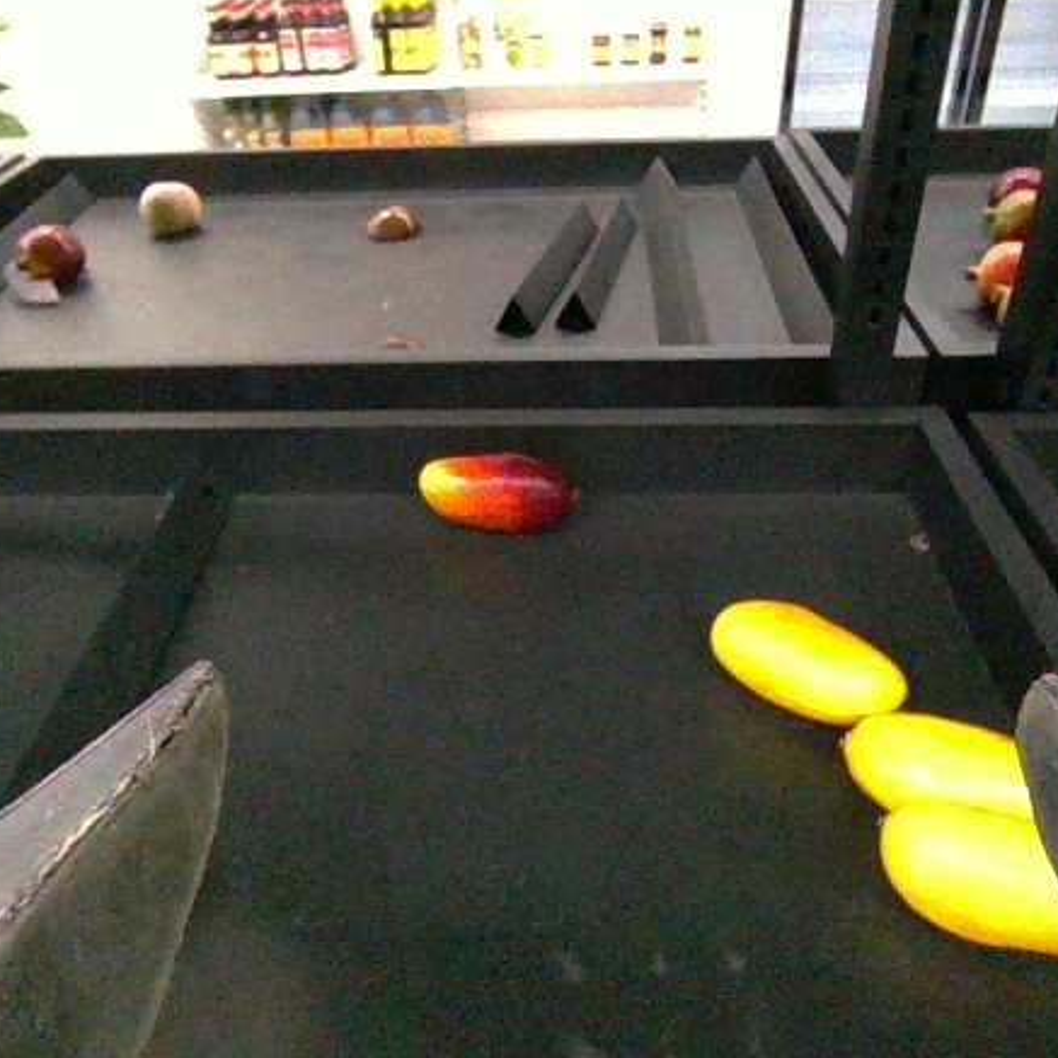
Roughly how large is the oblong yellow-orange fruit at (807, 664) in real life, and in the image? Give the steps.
Real span ≈ 12.2 cm
Opposite edges: (716, 615), (889, 709)
Span in pixels = sqrt((889 - 716)^2 + (709 - 615)^2) = 197 px
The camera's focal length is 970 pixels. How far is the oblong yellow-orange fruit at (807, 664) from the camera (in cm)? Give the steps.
Distance from the camera = focal length * real span / span in pixels = 970 * 12.2 / 197 = 60.1 cm
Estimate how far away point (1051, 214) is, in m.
0.737
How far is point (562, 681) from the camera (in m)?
0.654
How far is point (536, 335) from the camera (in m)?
1.107
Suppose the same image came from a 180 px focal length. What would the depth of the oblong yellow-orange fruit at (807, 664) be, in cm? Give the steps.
Distance from the camera = focal length * real span / span in pixels = 180 * 12.2 / 197 = 11.1 cm
